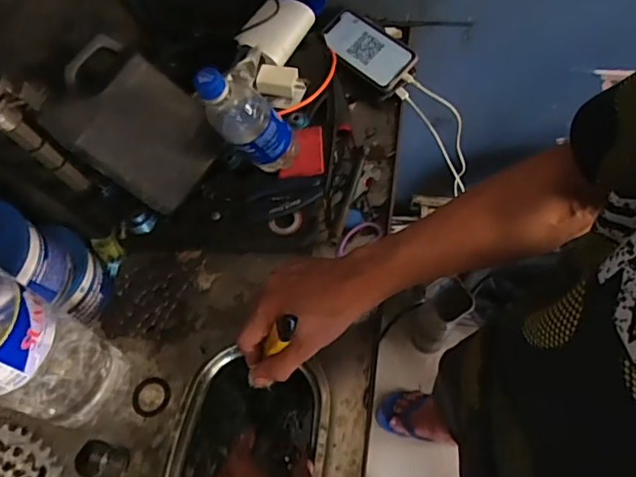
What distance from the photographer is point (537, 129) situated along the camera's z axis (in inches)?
38.19

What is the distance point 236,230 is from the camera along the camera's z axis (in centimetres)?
64.1

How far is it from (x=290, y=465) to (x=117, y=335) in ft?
0.84

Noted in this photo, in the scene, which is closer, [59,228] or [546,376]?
[546,376]

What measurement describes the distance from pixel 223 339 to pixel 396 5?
1.785ft

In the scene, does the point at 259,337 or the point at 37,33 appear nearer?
the point at 259,337

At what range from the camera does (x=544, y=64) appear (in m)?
0.83

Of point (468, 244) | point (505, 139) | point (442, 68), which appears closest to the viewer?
point (468, 244)

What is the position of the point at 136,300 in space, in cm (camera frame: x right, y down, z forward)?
(-21.7, 7.1, 64.7)

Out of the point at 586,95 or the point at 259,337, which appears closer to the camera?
the point at 259,337

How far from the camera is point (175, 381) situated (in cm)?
61.7

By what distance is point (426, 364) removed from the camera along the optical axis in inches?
55.79

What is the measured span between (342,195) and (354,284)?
24.3 centimetres

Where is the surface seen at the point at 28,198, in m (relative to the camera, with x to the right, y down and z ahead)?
(-0.307, -0.045, 0.566)

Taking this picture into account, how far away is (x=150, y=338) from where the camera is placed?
2.084 ft

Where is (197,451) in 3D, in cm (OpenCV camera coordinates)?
(-12.3, 21.7, 57.2)

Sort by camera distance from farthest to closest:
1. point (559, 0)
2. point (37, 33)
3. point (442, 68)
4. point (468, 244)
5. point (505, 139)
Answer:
point (505, 139), point (442, 68), point (559, 0), point (37, 33), point (468, 244)

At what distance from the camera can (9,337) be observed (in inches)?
16.07

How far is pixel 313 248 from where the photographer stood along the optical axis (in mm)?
659

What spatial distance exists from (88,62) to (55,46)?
5.2 cm

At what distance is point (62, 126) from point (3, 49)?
97mm

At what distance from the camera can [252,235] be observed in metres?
0.64

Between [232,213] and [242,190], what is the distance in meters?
0.04
